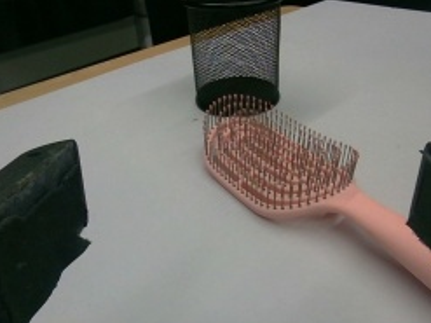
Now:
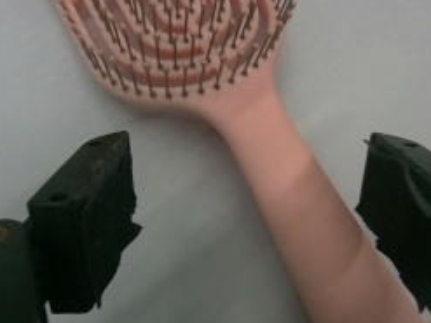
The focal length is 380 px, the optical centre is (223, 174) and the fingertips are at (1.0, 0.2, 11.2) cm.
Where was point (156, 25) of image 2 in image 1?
[288, 183]
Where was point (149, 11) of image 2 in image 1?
[282, 179]
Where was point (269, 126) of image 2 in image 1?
[368, 206]
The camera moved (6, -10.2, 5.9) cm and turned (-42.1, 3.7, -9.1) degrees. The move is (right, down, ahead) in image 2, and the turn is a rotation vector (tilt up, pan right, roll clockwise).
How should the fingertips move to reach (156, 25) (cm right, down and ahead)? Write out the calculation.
Same point in image 1: (288, 183)
Lens distortion: small
Without the rotation = (288, 183) rotated by (42.1, -3.7, 9.1) degrees = (302, -136)
Shift in y = -136 - 25 = -161 px
Pixels from centre = -136 - 174 = -310 px
Depth = (focal length * move down - pixels from centre * move ahead) / shift = (380 * (-10.2) - (-310) * 5.9) / (-161) = (-3876 - (-1829)) / (-161) = -2047 / (-161) = 12.7 cm
Right of the camera = (x - centre x) * depth / focal length = (156 - 223) * 12.7 / 380 = -2.2 cm
Down from the camera = (y - centre y) * depth / focal length = (25 - 174) * 12.7 / 380 = -5.0 cm
From the fingertips = (right, down, depth) - fingertips = (-2.2, -5.0, 12.7) - (1.0, 0.2, 11.2) = (-3.2, -5.2, 1.5) cm
Would closing now pinch that exact spot? no
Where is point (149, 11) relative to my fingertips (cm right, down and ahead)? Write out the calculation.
Same point in image 1: (282, 179)
Lens distortion: small
Without the rotation = (282, 179) rotated by (42.1, -3.7, 9.1) degrees = (296, -145)
Shift in y = -145 - 11 = -156 px
Pixels from centre = -145 - 174 = -319 px
Depth = (focal length * move down - pixels from centre * move ahead) / shift = (380 * (-10.2) - (-319) * 5.9) / (-156) = (-3876 - (-1882.1)) / (-156) = -1993.9 / (-156) = 12.8 cm
Right of the camera = (x - centre x) * depth / focal length = (149 - 223) * 12.8 / 380 = -2.5 cm
Down from the camera = (y - centre y) * depth / focal length = (11 - 174) * 12.8 / 380 = -5.5 cm
From the fingertips = (right, down, depth) - fingertips = (-2.5, -5.5, 12.8) - (1.0, 0.2, 11.2) = (-3.5, -5.7, 1.6) cm
Would closing now pinch that exact spot? no
